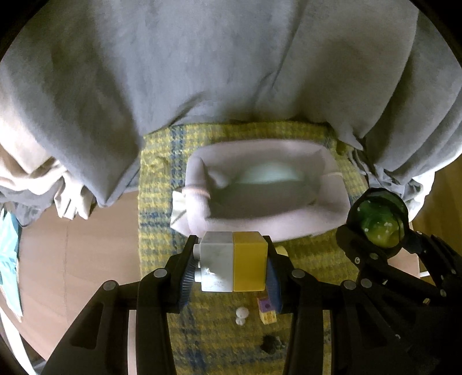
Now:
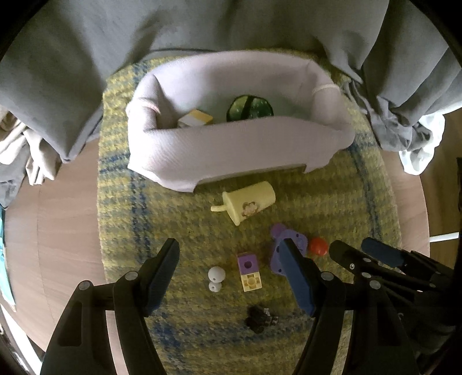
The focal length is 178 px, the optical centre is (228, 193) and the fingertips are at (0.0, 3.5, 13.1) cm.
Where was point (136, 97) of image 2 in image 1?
[190, 182]
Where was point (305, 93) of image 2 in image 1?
[315, 175]
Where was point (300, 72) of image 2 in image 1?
[313, 157]
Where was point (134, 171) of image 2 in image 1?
[175, 230]
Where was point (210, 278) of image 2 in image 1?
[237, 315]
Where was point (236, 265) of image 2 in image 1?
[256, 305]
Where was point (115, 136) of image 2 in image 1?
[155, 194]
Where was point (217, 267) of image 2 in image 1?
[243, 307]
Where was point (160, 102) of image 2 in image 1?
[207, 185]
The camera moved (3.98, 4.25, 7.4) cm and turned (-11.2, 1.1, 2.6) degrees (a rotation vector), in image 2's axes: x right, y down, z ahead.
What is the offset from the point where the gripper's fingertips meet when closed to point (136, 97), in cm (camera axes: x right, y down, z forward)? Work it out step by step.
In image 1: (190, 182)
Lens distortion: too large to triangulate
Estimated depth ≈ 14.5 cm
Right of the camera ≈ -9.5 cm
Down from the camera ≈ -10.0 cm
From the fingertips = (right, down, depth) − fingertips = (-9.5, -10.0, 14.5) − (0.0, 3.5, 13.1) = (-9.5, -13.5, 1.4) cm
If I closed now, would that point be between the fingertips? no
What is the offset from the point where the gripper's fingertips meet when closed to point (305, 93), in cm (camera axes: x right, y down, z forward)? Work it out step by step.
In image 1: (315, 175)
Lens distortion: too large to triangulate
Estimated depth ≈ 19.7 cm
Right of the camera ≈ 10.4 cm
Down from the camera ≈ -13.6 cm
From the fingertips = (right, down, depth) − fingertips = (10.4, -13.6, 19.7) − (0.0, 3.5, 13.1) = (10.4, -17.1, 6.6) cm
If I closed now, would that point be between the fingertips? no
